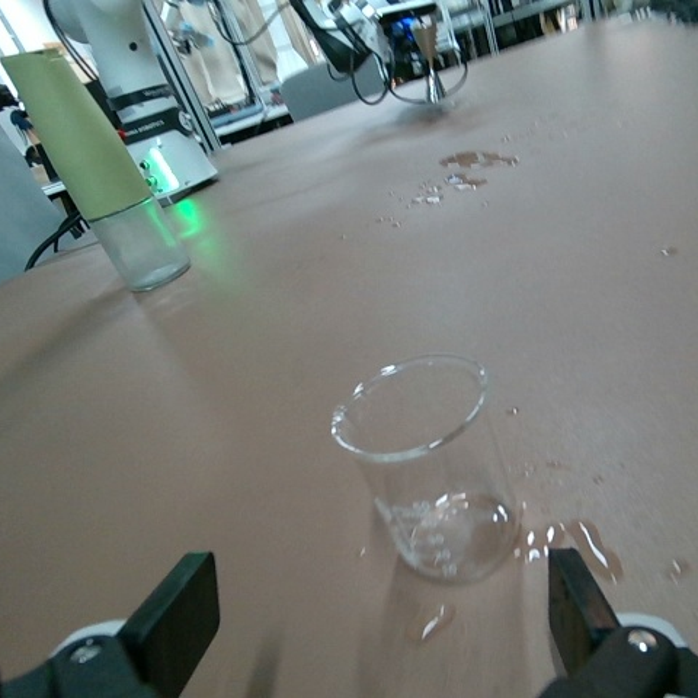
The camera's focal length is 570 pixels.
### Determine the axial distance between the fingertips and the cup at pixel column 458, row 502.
5.3 cm more.

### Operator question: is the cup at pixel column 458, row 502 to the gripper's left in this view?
no

